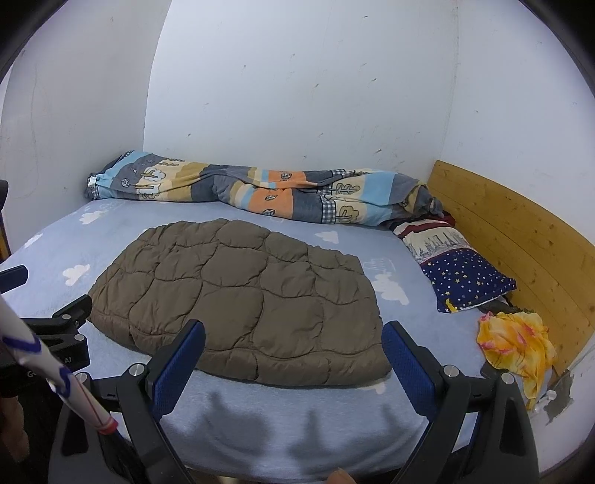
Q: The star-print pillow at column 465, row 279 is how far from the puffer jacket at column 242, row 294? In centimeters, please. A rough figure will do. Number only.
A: 66
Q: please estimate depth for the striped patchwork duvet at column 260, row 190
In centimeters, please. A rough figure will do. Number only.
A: 90
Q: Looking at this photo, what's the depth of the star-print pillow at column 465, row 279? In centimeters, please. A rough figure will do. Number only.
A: 57
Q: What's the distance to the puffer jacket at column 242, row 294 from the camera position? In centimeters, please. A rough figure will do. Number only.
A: 33
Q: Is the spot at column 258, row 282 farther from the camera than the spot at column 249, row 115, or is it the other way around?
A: spot at column 249, row 115
